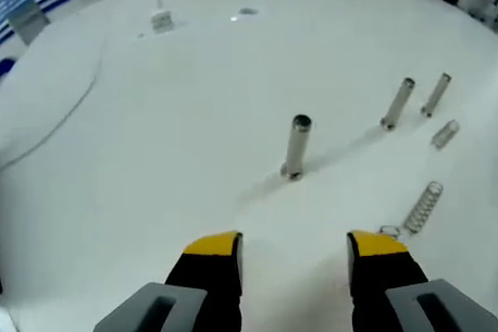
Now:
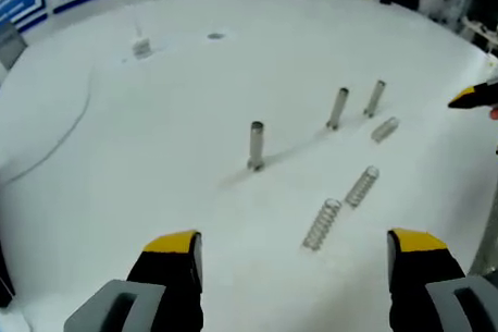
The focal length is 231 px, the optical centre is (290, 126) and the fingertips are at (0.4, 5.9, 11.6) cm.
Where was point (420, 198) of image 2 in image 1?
[480, 223]
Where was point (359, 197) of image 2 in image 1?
[421, 222]
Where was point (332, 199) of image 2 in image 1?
[389, 226]
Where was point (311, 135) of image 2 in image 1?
[361, 134]
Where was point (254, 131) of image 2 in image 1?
[297, 127]
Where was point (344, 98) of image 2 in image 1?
[408, 91]
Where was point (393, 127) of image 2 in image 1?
[453, 132]
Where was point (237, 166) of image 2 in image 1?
[268, 170]
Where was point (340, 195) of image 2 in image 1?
[397, 219]
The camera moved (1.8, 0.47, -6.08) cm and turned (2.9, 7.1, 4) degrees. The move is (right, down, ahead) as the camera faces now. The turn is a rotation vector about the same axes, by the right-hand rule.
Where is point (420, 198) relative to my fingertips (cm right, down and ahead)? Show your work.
In image 1: (480, 223)
Lens distortion: too large to triangulate
Depth ~ 23.0 cm
Right of the camera ~ 15.1 cm
Down from the camera ~ 8.4 cm
Offset = (right, down, depth) - fingertips = (15.1, 8.4, 23.0) - (0.4, 5.9, 11.6) = (14.7, 2.5, 11.4) cm
Is that point where the fingertips would close? no
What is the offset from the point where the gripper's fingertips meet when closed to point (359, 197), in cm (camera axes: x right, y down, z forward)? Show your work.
In image 1: (421, 222)
Lens distortion: too large to triangulate
Depth ~ 21.6 cm
Right of the camera ~ 6.8 cm
Down from the camera ~ 7.1 cm
Offset = (right, down, depth) - fingertips = (6.8, 7.1, 21.6) - (0.4, 5.9, 11.6) = (6.4, 1.2, 10.0) cm
Is that point where the fingertips would close? no
